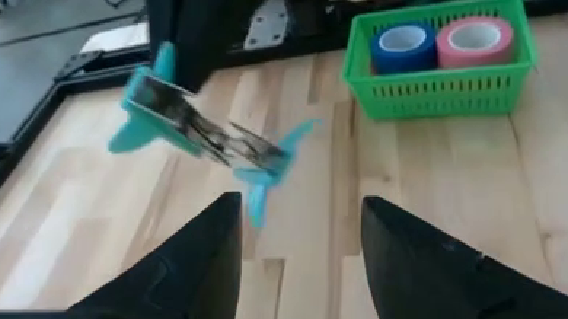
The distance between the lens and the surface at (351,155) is 17.2 inches.
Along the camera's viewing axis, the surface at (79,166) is 21.1 inches out.
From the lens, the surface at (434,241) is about 3.3 inches away.
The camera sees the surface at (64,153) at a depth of 22.1 inches.
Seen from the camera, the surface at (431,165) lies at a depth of 15.8 inches.
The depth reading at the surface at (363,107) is 17.7 inches.
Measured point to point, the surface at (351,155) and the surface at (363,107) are 1.9 inches apart.
